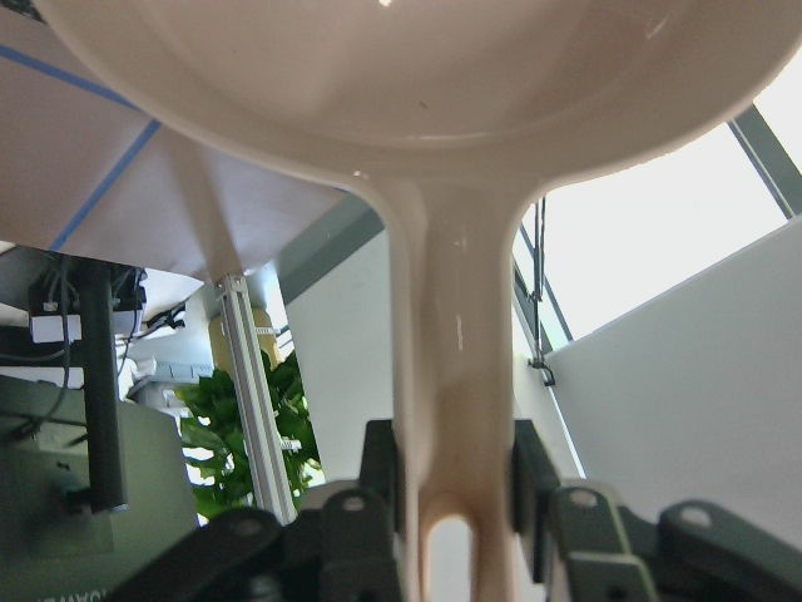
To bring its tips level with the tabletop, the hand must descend 381 millimeters.
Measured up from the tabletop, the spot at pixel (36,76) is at 0 millimeters.
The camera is 405 millimeters above the tabletop.
